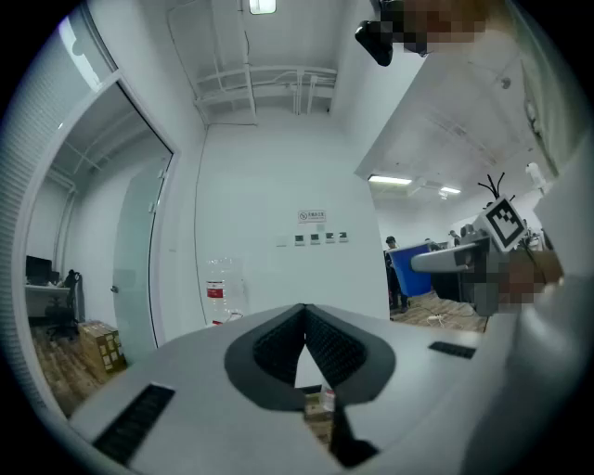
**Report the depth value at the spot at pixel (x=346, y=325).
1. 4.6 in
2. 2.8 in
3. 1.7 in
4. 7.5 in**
2

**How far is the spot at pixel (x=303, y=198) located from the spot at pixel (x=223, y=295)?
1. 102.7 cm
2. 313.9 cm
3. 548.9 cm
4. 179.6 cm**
1

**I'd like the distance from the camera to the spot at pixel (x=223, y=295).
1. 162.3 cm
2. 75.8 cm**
2

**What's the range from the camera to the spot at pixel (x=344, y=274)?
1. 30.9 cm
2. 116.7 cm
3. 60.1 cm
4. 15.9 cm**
2

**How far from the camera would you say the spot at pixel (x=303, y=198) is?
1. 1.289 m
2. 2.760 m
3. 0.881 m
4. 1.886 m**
1

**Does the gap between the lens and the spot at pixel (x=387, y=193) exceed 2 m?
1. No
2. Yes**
2

